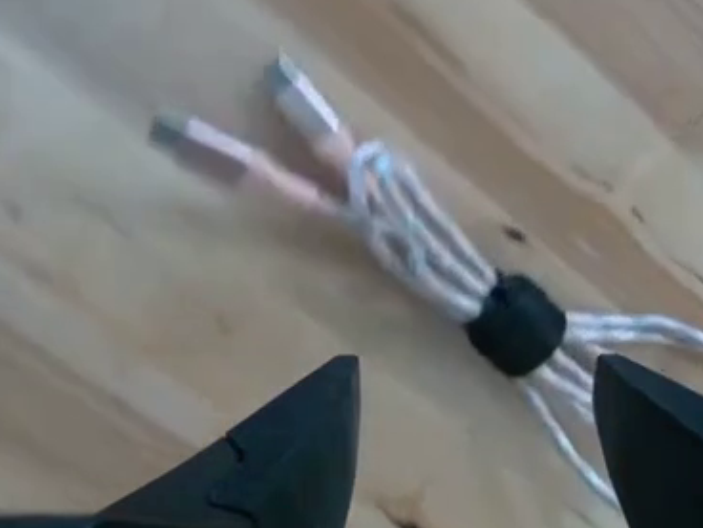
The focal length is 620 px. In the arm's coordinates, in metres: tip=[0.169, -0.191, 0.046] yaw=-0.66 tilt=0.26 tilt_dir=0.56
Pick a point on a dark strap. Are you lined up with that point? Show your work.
Dark strap: at (516, 331)
Going straight down, the gripper lands at: (454, 324)
Error right in the picture ≈ 0.015 m
Error up in the picture ≈ -0.002 m
Picture right, in the arm's axes = (cos(yaw), sin(yaw)) = (cos(-0.66), sin(-0.66)) = (0.790, -0.613)
Picture up, in the arm's axes = (-sin(yaw), cos(yaw)) = (0.613, 0.790)
Move = error right × picture right + error up × picture up = 0.015 × (0.790, -0.613) + (-0.002) × (0.613, 0.790) = (0.011, -0.011) m
New position = tip + move = (0.169, -0.191) + (0.011, -0.011) = (0.180, -0.202) m
Distance to move = √(0.011² + (-0.011)²) = 0.016 m
Lined up (within 0.02 m)? 0.016 < 0.02, so yes
